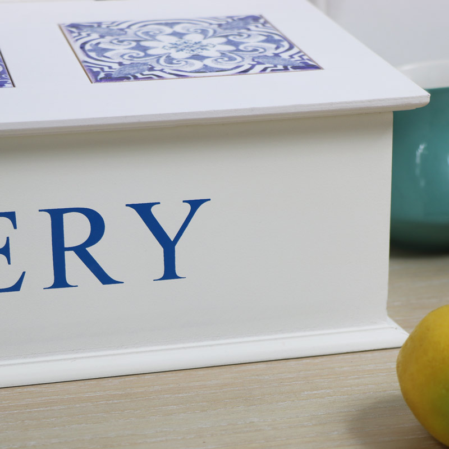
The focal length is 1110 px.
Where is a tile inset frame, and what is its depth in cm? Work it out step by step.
Pixel: (183, 49)
Endpoints: (73, 49), (320, 67)
Span in pixels = √((320 - 73)² + (67 - 49)²) = 248 px
Actual span ≈ 10.7 cm
Distance = focal length × actual span / span in pixels = 1110 × 10.7 / 248 = 47.9 cm
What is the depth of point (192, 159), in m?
0.43
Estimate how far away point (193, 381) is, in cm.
44.0
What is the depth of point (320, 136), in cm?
43.3
